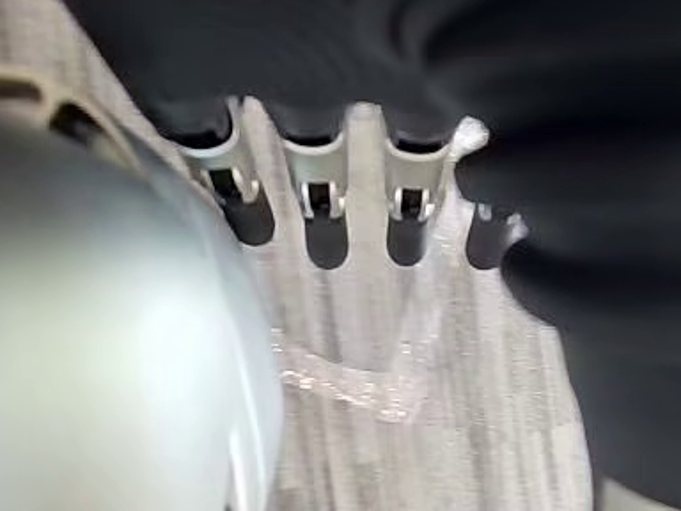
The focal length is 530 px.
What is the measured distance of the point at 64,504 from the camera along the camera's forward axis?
2.80 inches

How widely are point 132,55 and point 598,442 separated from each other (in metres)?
0.090

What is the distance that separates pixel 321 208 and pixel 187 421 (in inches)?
3.66

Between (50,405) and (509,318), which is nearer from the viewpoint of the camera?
(50,405)

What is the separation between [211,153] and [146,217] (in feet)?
0.156

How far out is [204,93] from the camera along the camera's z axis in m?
0.104

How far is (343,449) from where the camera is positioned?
23.80 inches

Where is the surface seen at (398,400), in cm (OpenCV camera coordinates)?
(7.1, 17.8, 63.7)

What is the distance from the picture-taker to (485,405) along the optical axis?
678 mm

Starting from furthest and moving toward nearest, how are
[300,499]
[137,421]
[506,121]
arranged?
[300,499]
[137,421]
[506,121]

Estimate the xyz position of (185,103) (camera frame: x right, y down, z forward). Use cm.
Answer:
(-2.9, -2.8, 10.9)

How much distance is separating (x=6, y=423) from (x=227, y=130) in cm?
8.4

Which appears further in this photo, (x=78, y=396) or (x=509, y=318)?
(x=509, y=318)

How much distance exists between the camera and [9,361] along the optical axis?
0.233ft

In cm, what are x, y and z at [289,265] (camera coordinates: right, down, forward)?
(-5.6, 1.3, 61.4)

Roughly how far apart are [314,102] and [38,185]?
0.042m

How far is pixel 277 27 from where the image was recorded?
75mm

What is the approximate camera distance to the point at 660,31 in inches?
1.69

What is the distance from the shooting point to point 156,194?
0.104m

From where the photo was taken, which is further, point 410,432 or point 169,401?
point 410,432

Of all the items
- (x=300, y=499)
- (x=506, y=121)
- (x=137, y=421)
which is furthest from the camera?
(x=300, y=499)

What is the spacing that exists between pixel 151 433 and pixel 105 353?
0.047 feet

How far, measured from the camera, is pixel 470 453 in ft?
2.170
